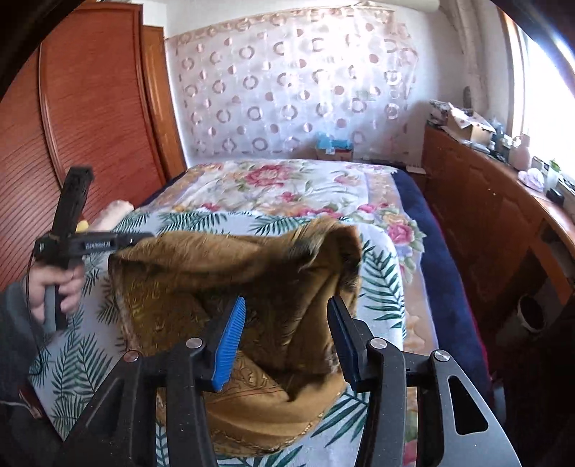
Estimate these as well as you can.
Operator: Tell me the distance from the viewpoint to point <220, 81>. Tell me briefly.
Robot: The distance between the lens and point <220, 81> is 1567 mm.
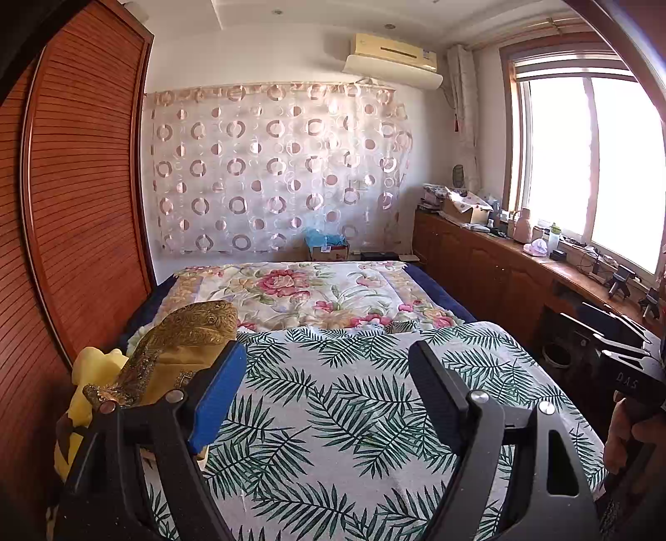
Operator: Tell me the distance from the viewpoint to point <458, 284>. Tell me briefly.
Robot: The distance between the lens and point <458, 284> is 1699 mm.
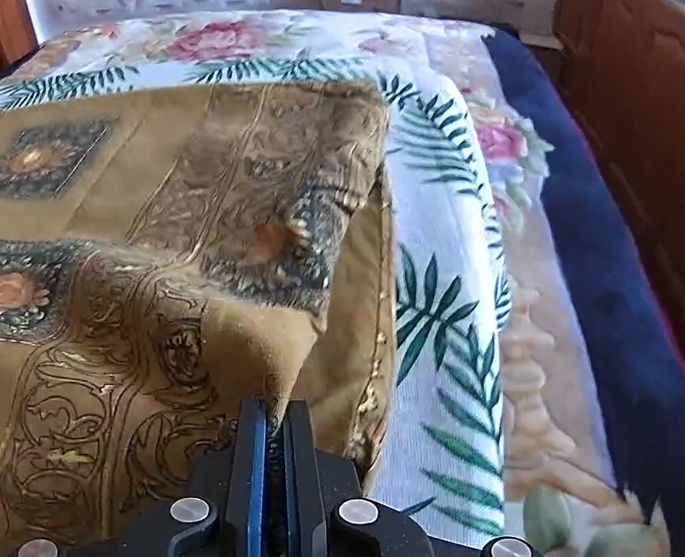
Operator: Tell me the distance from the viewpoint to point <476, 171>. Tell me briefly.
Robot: The distance between the lens and point <476, 171> is 273 mm.
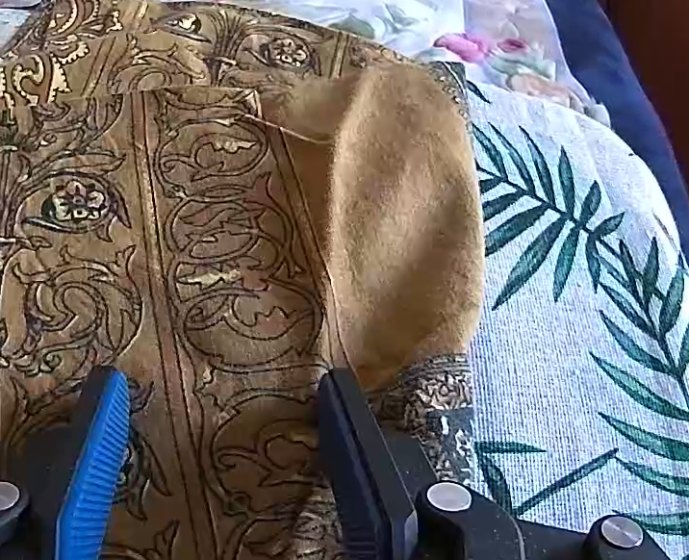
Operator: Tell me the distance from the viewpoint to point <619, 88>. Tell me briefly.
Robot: The distance between the lens and point <619, 88> is 718 mm.
